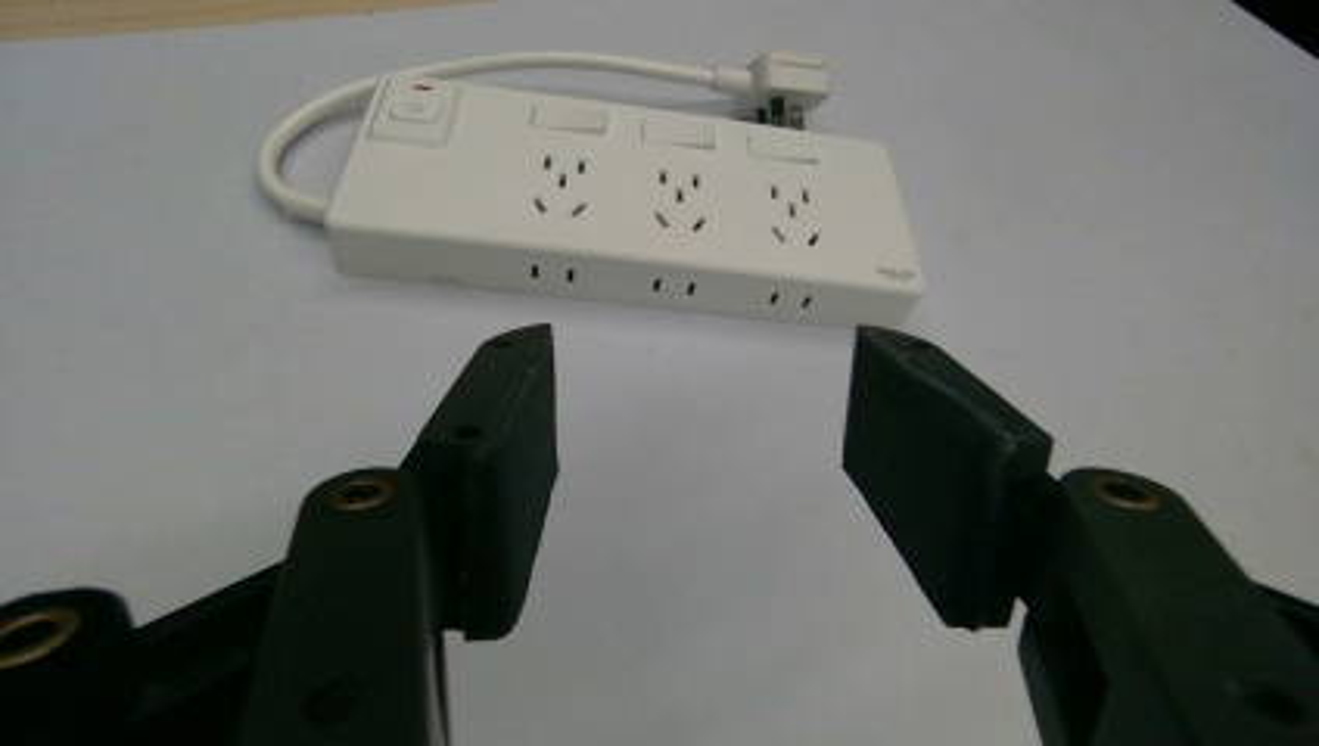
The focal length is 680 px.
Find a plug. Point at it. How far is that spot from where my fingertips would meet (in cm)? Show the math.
Where the fingertips would meet: at (720, 385), depth ≈ 11.2 cm
Plug: at (782, 85), depth ≈ 29.1 cm
Forward = object depth - fingertip depth = 29.1 - 11.2 = 17.9 cm
Right of the fingertips ≈ 4.3 cm
Down from the fingertips ≈ -12.7 cm
Total distance = sqrt(forward^2 + right^2 + down^2) = sqrt(17.9^2 + 4.3^2 + (-12.7)^2) = 22.4 cm
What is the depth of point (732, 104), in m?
0.330
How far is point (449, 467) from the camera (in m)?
0.075
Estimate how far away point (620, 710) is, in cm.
17.8
